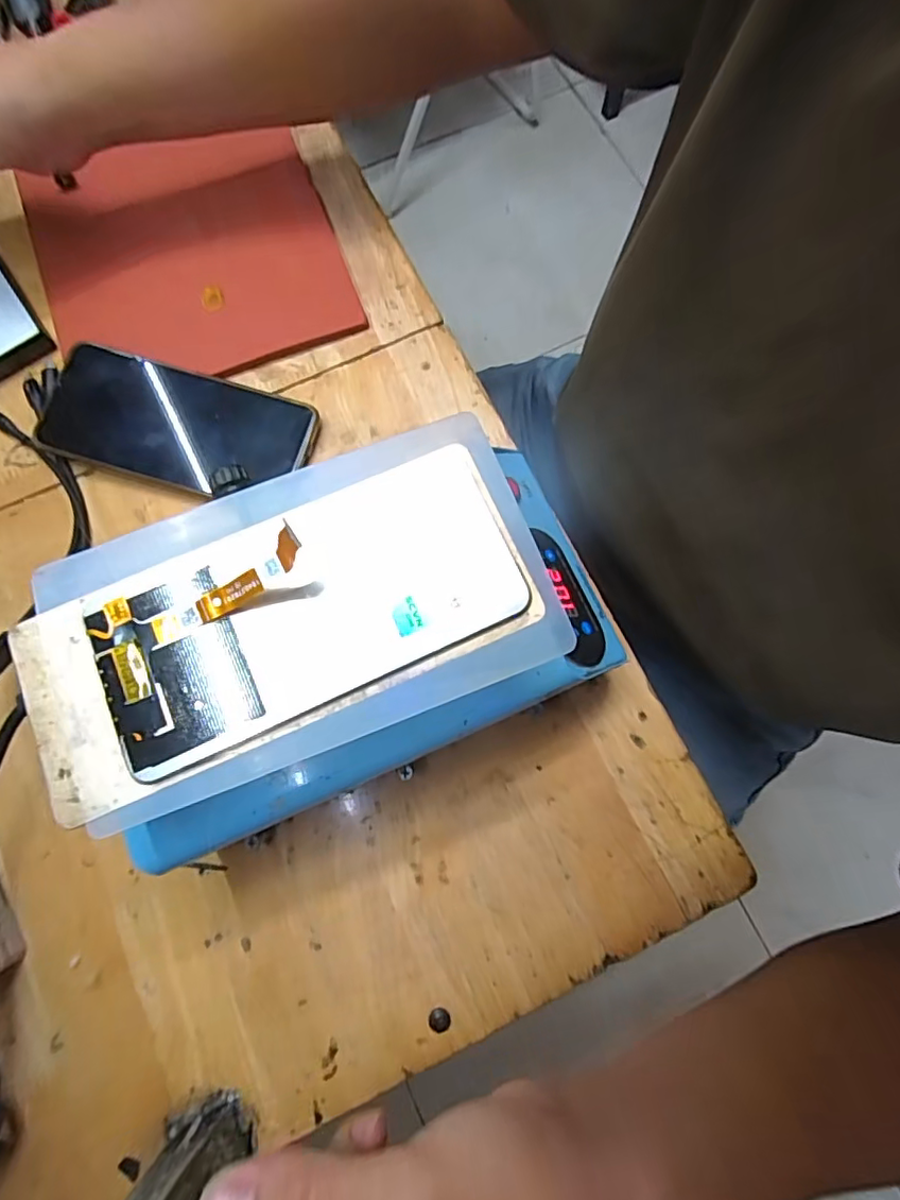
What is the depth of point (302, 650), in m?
0.205
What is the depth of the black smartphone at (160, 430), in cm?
37.8
